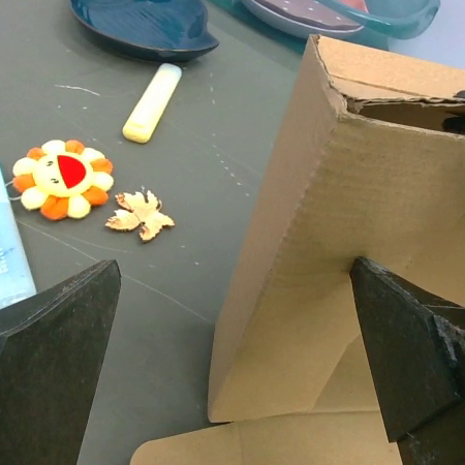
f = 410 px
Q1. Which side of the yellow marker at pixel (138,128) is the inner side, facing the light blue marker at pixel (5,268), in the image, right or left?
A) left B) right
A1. A

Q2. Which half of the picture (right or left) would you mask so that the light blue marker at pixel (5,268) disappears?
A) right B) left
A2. B

